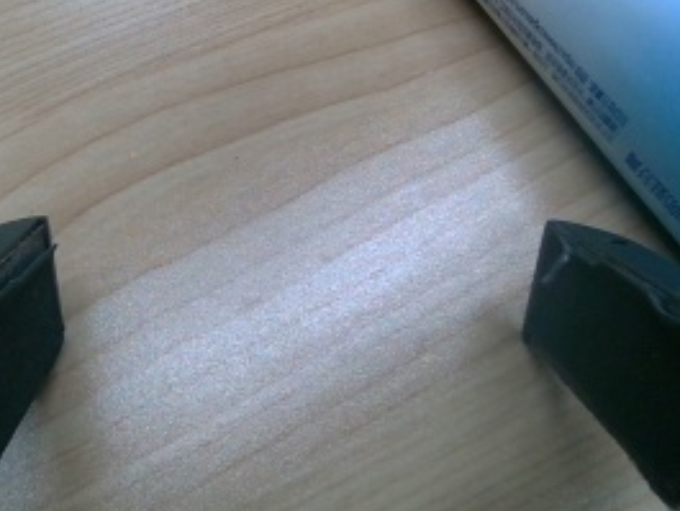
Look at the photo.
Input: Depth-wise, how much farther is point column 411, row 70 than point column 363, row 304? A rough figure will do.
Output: 25 millimeters
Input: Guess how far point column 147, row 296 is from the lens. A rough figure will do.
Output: 102 millimeters
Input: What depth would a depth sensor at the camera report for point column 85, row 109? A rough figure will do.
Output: 116 millimeters
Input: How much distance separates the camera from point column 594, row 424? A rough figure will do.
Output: 106 millimeters
